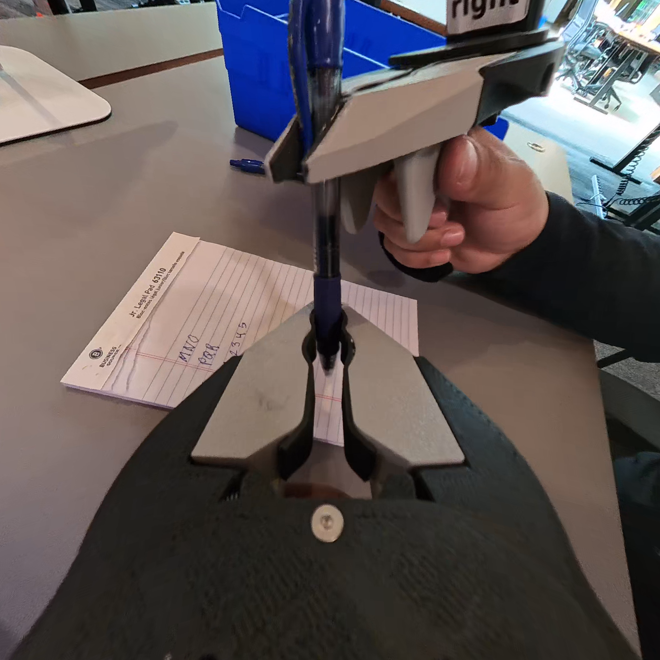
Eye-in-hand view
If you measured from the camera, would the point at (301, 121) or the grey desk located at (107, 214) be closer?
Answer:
The point at (301, 121) is closest.
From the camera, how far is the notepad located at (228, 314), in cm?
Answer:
19.3 centimeters.
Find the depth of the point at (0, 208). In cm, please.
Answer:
It's 19.8 centimeters away.
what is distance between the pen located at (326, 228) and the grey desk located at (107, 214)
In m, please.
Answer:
Roughly 0.214 meters in a straight line.
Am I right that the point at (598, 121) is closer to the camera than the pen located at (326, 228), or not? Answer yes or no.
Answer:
No.
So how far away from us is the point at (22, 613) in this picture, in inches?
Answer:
About 4.2 inches.
